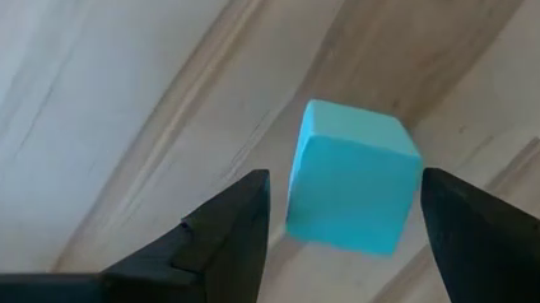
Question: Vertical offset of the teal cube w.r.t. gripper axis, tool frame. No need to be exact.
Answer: 8 millimeters up

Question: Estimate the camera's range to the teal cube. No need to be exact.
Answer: 98 millimeters

